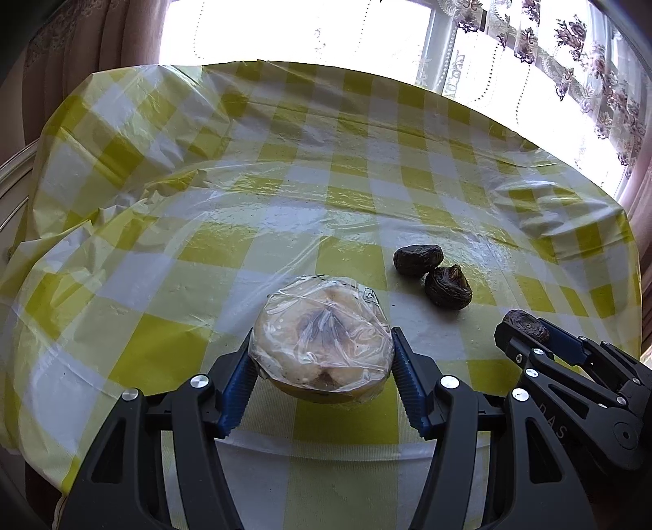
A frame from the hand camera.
Does the yellow-checked tablecloth at (285, 195) fall at a range of less than 520 mm from the camera? Format: JSON

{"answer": true}

Which of the point at (452, 299) or the point at (487, 206) is the shorter distance from the camera? Format: JSON

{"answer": "point at (452, 299)"}

Report the depth value at the point at (276, 211). In millimeters, please. Format: JSON

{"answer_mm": 247}

